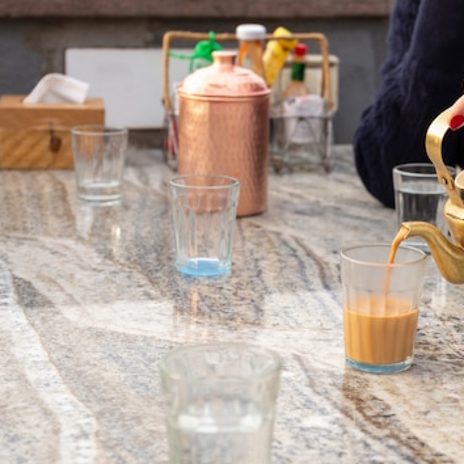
> When you look at this picture and think about how far things are from the camera, which would you say is nearer, the glass of masala tea at pixel (x=380, y=304) or the glass of water at pixel (x=219, y=430)?
the glass of water
> Depth estimate for the copper pot at pixel (x=227, y=127), please.
1.66 meters
> Estimate the extra distance from the camera to pixel (x=138, y=109) compared with pixel (x=139, y=384).
0.92 meters
> Camera-to-pixel (x=21, y=275) range?
1.44 meters
> Guess how far pixel (x=324, y=5) is from the lens.
2.17 meters
